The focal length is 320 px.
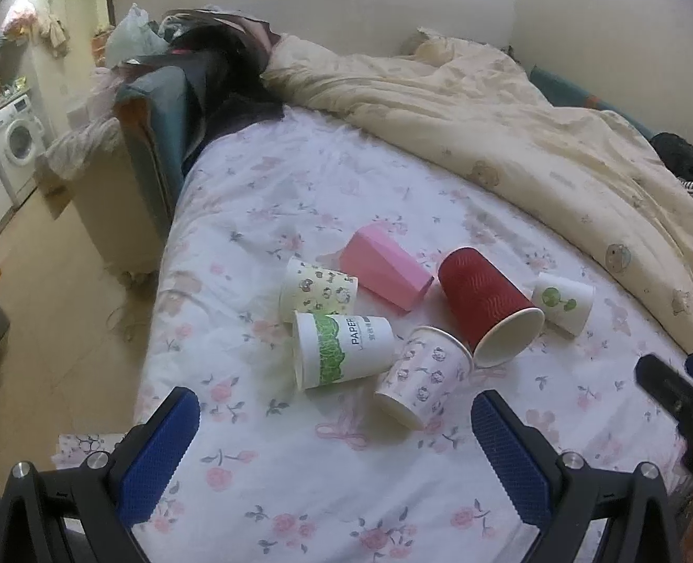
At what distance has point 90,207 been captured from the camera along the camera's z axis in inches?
25.64

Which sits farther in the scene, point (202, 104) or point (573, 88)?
point (573, 88)

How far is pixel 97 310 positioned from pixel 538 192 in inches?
51.08

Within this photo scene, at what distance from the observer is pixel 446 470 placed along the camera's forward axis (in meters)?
0.238

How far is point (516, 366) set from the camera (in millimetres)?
318

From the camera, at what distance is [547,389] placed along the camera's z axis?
29.5 cm

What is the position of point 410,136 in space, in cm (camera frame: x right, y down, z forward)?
(13.5, -30.6, 62.2)

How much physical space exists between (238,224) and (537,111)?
36.89 inches

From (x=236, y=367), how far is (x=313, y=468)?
0.397ft

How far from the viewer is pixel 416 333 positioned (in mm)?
274

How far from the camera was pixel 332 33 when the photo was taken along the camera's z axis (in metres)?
1.204

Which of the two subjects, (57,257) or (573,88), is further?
(57,257)

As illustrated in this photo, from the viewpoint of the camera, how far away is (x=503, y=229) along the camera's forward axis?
475mm

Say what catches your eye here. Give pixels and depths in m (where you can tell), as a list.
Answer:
- pink-print cup (424, 376): 0.243 m
- washing machine (19, 138)
- pink faceted cup (384, 270): 0.341 m
- floral bed sheet (332, 512): 0.203 m
- small patterned cup (316, 290): 0.300 m
- red ribbed cup (483, 298): 0.296 m

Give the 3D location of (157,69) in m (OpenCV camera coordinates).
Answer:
(-0.390, -0.458, 0.484)

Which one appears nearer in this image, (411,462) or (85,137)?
(411,462)

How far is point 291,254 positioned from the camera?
408mm

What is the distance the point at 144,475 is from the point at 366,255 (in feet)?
1.004
